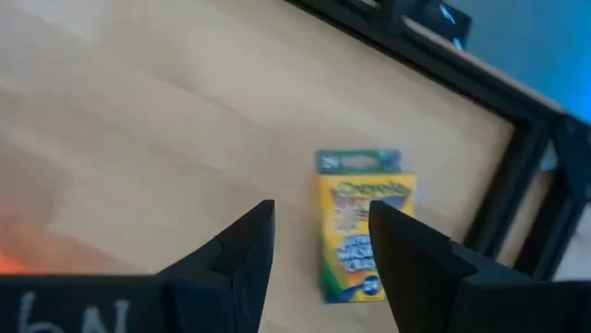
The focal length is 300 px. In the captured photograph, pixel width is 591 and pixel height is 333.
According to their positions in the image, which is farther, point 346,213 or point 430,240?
point 346,213

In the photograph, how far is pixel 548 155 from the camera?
0.827 feet

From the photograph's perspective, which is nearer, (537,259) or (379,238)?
(379,238)

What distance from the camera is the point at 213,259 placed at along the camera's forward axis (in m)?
0.07

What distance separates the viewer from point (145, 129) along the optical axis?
0.23 meters

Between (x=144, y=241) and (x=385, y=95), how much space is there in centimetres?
22.8

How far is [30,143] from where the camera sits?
0.23 m

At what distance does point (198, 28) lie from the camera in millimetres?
237

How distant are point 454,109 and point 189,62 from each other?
8.80 inches

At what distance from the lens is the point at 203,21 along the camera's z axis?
23.7 centimetres

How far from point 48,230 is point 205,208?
119mm

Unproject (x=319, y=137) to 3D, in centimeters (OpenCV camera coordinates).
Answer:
(2.0, -2.5, 25.0)

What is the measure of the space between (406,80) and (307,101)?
8.6 cm

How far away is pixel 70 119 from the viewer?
9.02 inches

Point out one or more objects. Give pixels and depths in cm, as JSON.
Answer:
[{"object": "crayon box", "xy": [359, 227], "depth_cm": 22.7}]

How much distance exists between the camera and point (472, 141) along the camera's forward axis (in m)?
0.26

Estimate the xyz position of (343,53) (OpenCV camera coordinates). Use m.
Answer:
(0.040, -0.094, 0.249)

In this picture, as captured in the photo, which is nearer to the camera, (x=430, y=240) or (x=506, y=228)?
(x=430, y=240)
